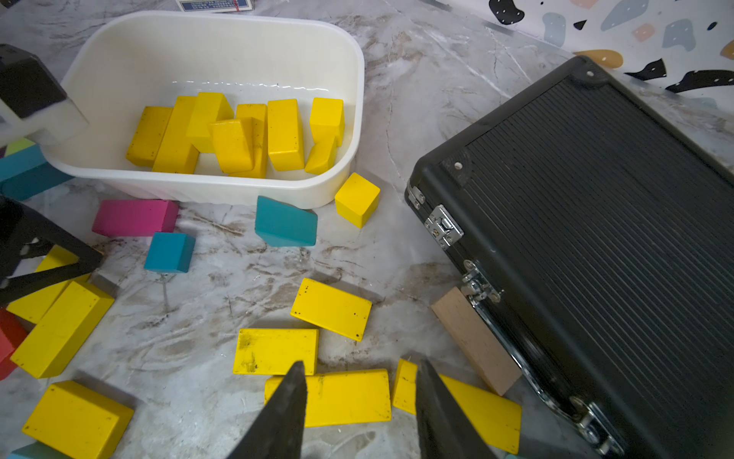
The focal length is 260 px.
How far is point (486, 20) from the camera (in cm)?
35.9
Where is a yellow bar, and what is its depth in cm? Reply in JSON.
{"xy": [349, 397], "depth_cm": 18.6}
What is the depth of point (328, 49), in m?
0.249
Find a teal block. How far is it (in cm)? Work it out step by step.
Pixel: (286, 220)
Edge pixels: (255, 220), (317, 226)
Span in the image = √((317 - 255)² + (226 - 220)²) = 62 px
Actual span ≈ 5.6 cm
Depth = focal length · actual span / span in the image = 260 · 5.6 / 62 = 23.5 cm
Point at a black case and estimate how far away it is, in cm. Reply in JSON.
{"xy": [596, 218], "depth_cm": 18.4}
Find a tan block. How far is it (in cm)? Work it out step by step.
Pixel: (472, 337)
Edge pixels: (463, 352), (491, 331)
Span in the image = √((491 - 463)² + (352 - 331)²) = 35 px
Actual span ≈ 2.7 cm
Depth = focal length · actual span / span in the image = 260 · 2.7 / 35 = 20.1 cm
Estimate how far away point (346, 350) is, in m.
0.210
